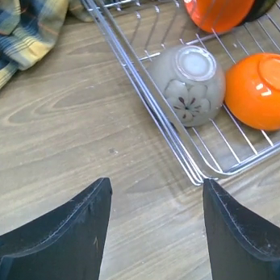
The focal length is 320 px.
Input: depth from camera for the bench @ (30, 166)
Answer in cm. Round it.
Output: 39 cm
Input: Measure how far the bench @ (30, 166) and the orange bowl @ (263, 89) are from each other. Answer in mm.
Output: 305 mm
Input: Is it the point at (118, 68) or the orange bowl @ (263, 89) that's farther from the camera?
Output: the point at (118, 68)
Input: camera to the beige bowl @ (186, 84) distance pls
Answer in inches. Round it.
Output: 15 in
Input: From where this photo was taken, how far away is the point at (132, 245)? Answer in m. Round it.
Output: 0.37 m
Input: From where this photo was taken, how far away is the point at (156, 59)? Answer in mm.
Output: 393 mm
